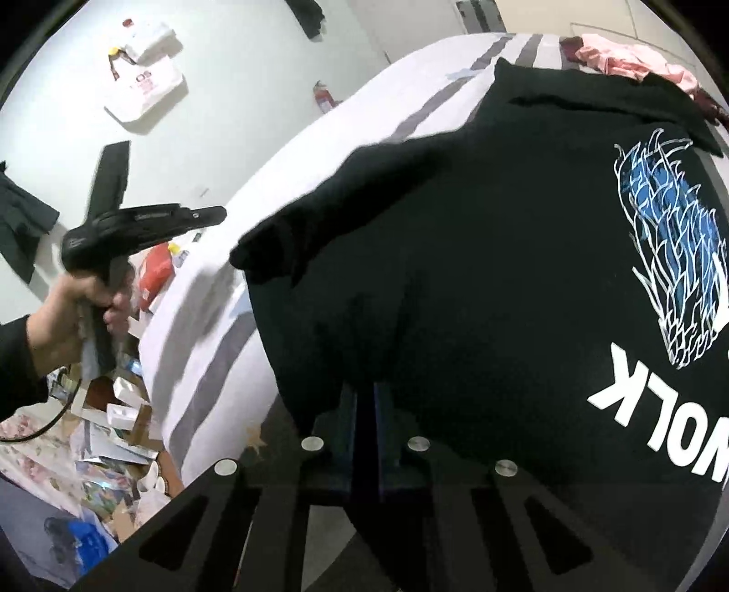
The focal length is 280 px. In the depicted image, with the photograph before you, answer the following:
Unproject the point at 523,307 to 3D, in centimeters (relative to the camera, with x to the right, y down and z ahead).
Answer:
(7.4, -0.4, 11.7)

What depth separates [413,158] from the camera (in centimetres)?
19.7

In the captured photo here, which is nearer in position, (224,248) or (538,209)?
(538,209)

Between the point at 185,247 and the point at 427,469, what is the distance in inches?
56.41

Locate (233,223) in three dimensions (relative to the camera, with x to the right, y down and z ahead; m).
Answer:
(-0.193, -0.134, 0.364)

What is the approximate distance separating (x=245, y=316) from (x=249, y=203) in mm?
228

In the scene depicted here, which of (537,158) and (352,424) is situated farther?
(537,158)

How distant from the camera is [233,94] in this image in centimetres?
117.4

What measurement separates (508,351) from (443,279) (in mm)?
52

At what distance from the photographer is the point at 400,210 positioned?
0.19 meters

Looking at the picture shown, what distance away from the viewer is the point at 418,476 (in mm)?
68

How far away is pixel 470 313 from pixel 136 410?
1239mm

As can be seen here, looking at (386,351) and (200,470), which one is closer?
(386,351)

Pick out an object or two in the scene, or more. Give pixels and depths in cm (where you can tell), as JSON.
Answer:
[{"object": "black T-shirt", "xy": [455, 251], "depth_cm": 14.8}, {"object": "pink garment", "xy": [628, 59]}, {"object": "bed", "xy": [205, 328], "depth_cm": 26.3}]

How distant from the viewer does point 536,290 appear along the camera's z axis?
117mm

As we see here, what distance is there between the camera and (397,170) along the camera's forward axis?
0.668 ft

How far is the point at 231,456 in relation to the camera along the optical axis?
0.552 ft

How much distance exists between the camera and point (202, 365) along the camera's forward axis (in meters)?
0.23
